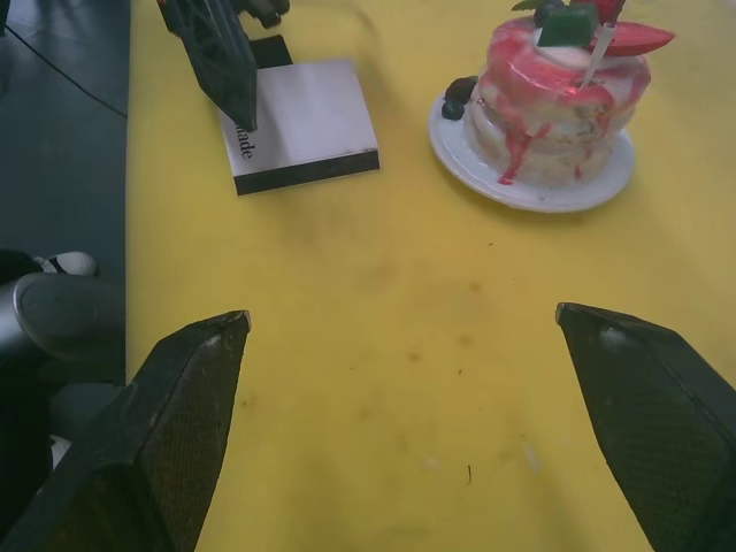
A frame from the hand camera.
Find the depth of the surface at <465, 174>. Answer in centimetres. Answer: 24.8 cm
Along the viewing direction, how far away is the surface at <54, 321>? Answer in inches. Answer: 12.8 in
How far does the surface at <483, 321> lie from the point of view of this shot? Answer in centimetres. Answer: 21.2 cm
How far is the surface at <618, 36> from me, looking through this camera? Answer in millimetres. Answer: 195 mm
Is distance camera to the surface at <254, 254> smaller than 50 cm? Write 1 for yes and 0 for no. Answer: 1
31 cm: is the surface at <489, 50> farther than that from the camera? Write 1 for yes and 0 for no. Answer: 0
